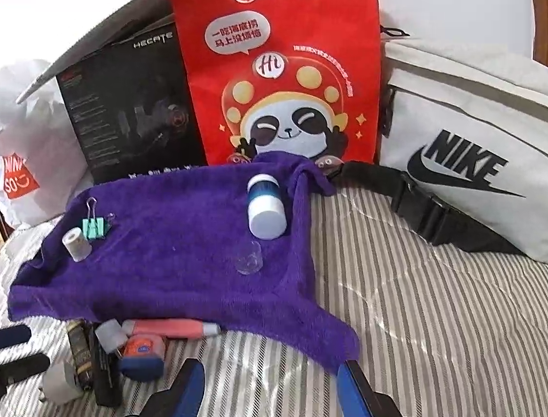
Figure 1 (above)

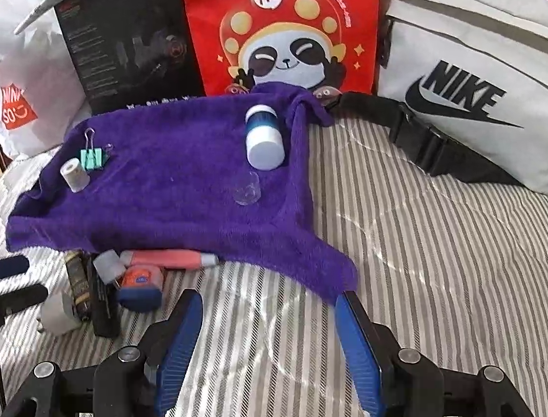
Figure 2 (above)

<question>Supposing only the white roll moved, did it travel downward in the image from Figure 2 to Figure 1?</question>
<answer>yes</answer>
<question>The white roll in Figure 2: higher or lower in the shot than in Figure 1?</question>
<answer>higher</answer>
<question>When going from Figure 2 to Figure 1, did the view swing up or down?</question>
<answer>up</answer>
